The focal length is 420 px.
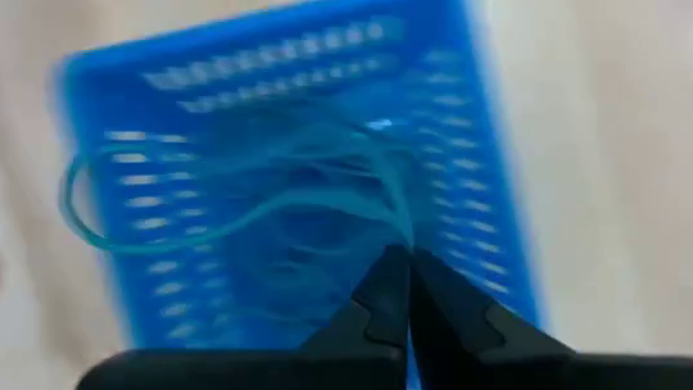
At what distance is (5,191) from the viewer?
0.171 m

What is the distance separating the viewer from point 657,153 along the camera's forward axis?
174mm

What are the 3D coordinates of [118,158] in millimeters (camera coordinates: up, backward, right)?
(11, -125, -66)

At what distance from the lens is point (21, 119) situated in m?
0.170

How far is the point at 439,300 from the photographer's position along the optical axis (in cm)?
7.5

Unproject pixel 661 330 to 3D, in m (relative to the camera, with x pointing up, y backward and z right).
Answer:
(-0.061, -0.178, 0.142)

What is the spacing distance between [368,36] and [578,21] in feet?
0.341

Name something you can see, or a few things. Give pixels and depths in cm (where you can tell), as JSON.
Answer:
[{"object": "blue basket", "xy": [475, 150], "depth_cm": 12.6}, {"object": "thin blue-green rubber band", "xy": [153, 220]}]

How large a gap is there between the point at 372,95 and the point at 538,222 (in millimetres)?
89

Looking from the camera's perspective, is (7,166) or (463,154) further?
(7,166)

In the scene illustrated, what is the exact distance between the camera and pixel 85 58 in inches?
4.44

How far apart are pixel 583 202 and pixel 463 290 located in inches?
5.00

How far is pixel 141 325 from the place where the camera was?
0.396ft

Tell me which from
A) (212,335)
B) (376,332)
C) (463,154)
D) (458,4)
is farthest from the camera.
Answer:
(212,335)

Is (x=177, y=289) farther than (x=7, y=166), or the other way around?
(x=7, y=166)

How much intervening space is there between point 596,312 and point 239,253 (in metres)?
0.156

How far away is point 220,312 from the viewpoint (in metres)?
0.162

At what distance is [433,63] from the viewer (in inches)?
5.44
